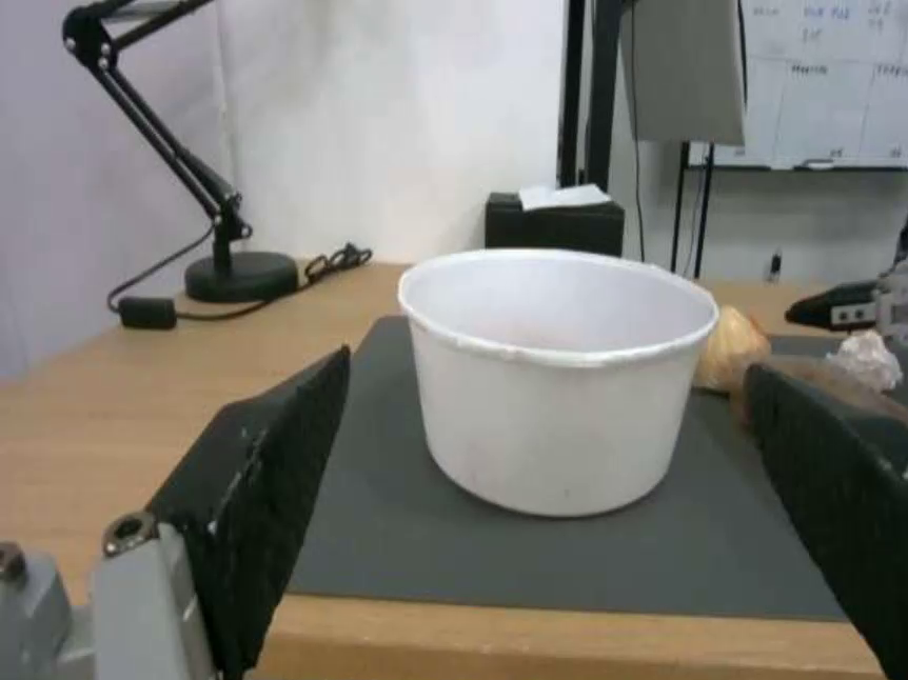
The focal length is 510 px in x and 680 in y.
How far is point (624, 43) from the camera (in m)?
1.892
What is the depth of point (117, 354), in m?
0.516
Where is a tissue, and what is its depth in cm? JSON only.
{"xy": [866, 360], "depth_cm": 49.3}
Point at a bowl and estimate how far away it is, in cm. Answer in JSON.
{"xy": [558, 378], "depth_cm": 27.9}
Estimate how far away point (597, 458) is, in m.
0.308
